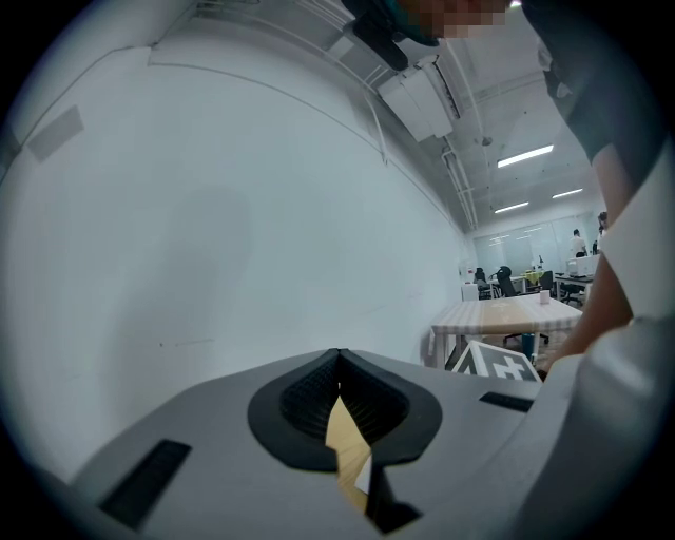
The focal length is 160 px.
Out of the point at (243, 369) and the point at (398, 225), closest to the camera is the point at (243, 369).
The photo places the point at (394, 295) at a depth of 0.89 m.
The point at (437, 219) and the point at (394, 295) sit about 1.81 m from each other.
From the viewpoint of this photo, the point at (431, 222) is 1.78 m away.
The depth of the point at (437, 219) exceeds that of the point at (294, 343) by 1.57 m.
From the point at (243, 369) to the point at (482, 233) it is 7.82 m.
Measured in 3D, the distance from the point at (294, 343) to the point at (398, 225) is 1.00 m.
